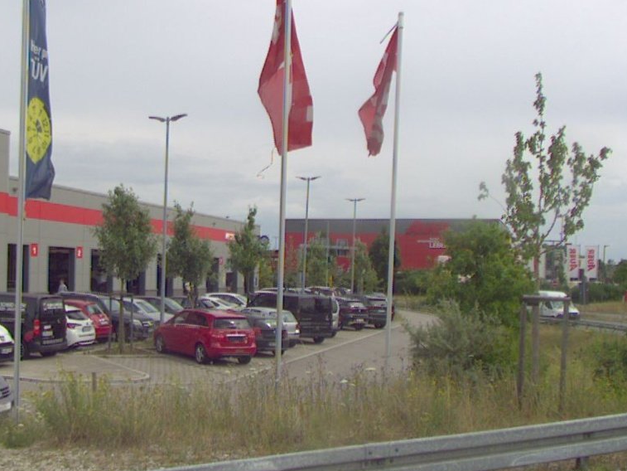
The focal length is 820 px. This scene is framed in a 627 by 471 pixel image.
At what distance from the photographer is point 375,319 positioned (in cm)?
4615

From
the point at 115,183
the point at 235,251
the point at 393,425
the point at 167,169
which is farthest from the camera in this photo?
the point at 235,251

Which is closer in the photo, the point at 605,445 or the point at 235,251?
the point at 605,445

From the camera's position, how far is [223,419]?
955 centimetres

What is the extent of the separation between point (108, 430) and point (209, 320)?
16.9 meters

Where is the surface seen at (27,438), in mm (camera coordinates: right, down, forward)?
(-3595, 2461, 9851)

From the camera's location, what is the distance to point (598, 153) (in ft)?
43.9

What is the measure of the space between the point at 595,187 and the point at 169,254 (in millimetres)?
21662

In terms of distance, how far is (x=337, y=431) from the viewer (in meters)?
8.48

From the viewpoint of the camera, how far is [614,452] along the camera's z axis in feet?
26.1

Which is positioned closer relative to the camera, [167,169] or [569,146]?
[569,146]

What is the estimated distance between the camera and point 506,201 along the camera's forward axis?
515 inches

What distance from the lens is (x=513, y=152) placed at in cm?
1277

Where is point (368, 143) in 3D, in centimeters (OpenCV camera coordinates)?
(120, -203, 1991)

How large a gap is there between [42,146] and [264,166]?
4757mm

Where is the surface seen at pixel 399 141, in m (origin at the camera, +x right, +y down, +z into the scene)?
(1.64, -1.78, 17.29)

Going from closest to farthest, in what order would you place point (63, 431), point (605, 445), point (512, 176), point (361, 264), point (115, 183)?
point (605, 445) < point (63, 431) < point (512, 176) < point (115, 183) < point (361, 264)

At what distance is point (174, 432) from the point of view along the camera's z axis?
8.50 meters

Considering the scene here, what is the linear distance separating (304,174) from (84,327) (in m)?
24.2

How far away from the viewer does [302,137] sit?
1551 cm

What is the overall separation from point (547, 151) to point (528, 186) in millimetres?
755

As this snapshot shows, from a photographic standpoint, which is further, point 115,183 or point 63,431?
point 115,183

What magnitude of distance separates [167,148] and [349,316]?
16934 mm
